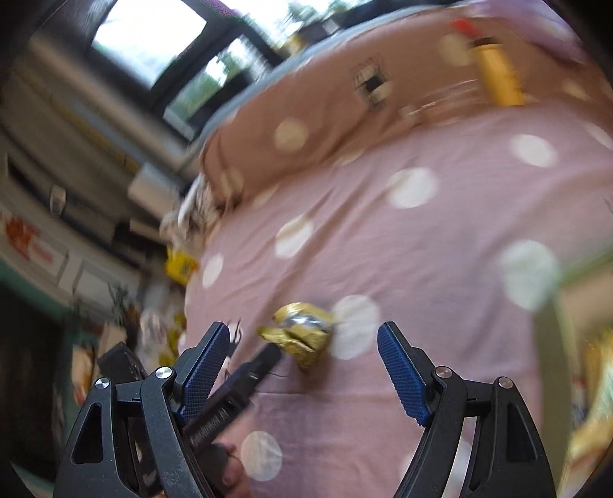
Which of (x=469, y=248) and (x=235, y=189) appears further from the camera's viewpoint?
(x=235, y=189)

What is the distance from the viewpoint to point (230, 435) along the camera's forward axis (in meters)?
0.253

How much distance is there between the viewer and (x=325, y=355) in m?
0.251

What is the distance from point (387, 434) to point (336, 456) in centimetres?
5.8

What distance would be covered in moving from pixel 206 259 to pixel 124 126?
1.032 meters

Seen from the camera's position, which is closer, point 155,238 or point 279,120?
point 279,120

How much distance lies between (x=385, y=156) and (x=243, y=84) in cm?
99.9

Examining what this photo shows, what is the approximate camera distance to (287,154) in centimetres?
48.2

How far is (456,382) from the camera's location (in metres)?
0.063

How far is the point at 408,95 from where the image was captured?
0.331 meters

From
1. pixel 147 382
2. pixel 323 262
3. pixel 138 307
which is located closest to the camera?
pixel 147 382

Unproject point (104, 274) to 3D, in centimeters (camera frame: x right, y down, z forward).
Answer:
(-195.9, 12.0, 169.4)

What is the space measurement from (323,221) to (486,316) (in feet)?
0.836

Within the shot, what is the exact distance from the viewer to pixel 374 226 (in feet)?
0.963

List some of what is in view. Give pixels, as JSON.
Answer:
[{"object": "green-rimmed box", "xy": [551, 307]}]

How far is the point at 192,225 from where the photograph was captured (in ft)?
1.955

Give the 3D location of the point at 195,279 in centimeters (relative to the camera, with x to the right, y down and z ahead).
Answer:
(-35.1, 5.8, 70.0)

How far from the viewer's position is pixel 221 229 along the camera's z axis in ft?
1.798
